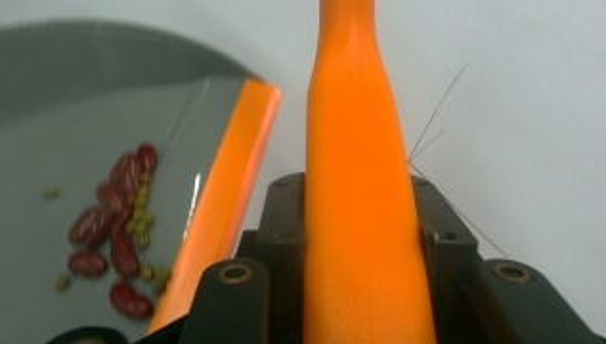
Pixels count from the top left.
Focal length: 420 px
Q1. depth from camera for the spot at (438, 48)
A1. 20.8 cm

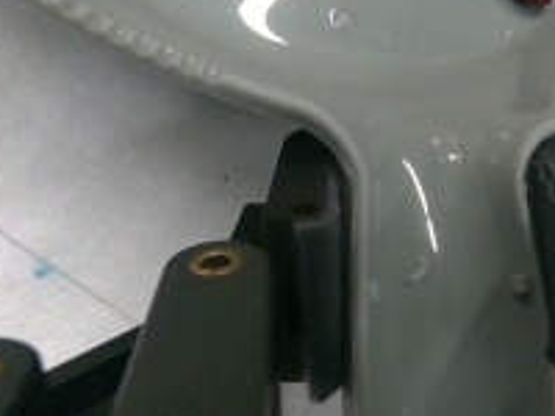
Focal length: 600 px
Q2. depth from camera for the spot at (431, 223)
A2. 8.9 cm

